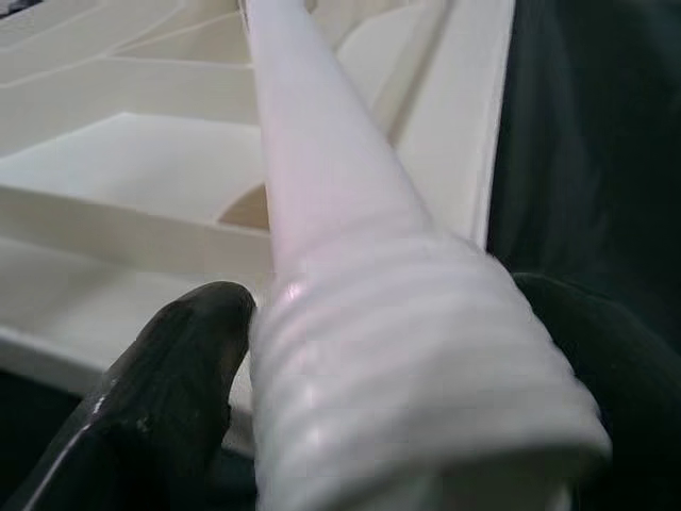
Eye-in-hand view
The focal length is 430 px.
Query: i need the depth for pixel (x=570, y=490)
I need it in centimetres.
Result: roughly 6.0 cm
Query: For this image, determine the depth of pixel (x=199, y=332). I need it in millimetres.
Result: roughly 69 mm
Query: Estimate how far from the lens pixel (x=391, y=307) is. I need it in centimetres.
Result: roughly 6.2 cm
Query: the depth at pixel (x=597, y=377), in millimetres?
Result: roughly 63 mm
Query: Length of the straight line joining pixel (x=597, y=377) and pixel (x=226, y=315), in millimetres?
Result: roughly 60 mm
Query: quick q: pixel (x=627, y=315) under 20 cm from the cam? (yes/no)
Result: yes
